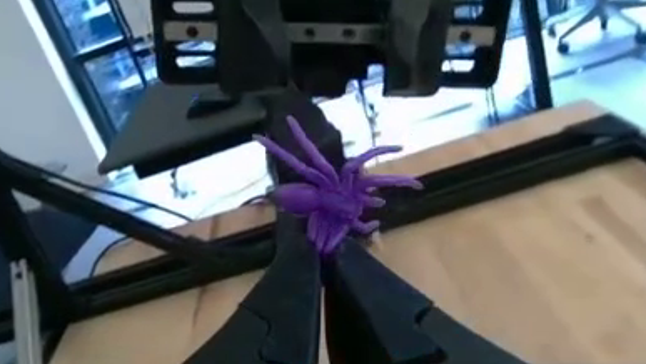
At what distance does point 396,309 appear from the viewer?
0.075m

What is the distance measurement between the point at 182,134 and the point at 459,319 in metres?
0.709

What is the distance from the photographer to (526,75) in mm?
2943

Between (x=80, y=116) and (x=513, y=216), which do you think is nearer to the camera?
(x=513, y=216)

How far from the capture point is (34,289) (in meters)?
0.642

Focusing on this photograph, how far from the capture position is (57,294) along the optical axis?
66.0 centimetres

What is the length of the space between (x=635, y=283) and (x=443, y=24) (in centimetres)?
34.6

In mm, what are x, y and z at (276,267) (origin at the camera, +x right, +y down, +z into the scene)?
(-8, 14, 89)

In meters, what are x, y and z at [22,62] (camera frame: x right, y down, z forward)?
(-1.832, -0.727, 3.124)

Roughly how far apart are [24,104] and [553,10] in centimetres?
324.6

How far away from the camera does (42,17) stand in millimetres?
3219

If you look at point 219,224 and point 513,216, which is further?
point 219,224

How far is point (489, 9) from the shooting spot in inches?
11.33

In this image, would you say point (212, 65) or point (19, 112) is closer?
point (212, 65)

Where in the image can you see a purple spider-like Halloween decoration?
(328,187)

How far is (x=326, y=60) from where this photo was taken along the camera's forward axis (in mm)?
296

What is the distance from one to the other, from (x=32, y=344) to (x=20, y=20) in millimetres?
3096

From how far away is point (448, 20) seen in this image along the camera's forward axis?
26.4 cm
